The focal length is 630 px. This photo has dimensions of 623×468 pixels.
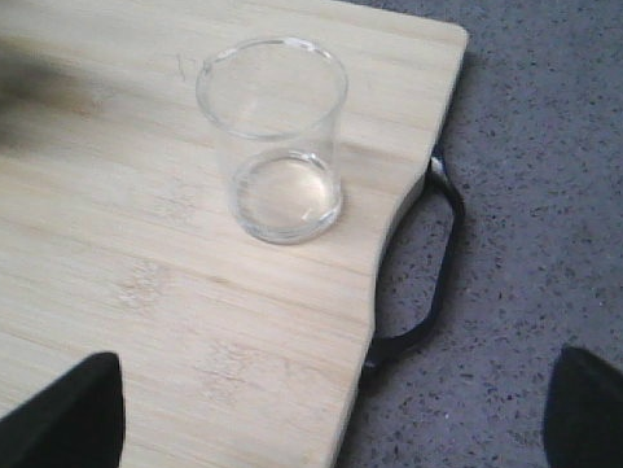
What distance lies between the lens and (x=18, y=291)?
23.4cm

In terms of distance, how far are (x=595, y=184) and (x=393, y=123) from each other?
9.5cm

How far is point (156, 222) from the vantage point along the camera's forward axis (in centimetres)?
24.8

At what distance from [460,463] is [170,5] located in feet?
0.846

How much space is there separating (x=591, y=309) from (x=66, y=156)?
0.220m

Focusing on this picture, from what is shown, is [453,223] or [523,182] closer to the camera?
[453,223]

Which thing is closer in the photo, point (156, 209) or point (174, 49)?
point (156, 209)

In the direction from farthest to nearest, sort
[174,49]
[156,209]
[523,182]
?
[174,49], [523,182], [156,209]

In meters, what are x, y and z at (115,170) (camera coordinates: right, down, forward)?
(-0.080, -0.026, 0.264)

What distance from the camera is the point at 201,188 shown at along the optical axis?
257 millimetres

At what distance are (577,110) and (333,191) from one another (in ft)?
0.457

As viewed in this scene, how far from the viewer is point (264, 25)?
32.0 centimetres

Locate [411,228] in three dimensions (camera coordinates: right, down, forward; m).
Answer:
(0.042, -0.002, 0.265)

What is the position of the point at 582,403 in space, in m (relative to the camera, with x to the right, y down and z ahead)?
(0.043, 0.027, 0.101)

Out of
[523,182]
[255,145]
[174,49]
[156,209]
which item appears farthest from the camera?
[174,49]

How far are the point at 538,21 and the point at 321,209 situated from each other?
191 mm

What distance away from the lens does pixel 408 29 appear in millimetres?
314

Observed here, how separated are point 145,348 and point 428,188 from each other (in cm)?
13.5

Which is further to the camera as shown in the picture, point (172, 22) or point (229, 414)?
point (172, 22)

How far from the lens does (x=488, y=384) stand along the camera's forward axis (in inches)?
8.89

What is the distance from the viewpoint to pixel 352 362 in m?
0.212

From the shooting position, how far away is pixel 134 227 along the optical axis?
247 millimetres

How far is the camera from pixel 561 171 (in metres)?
0.283
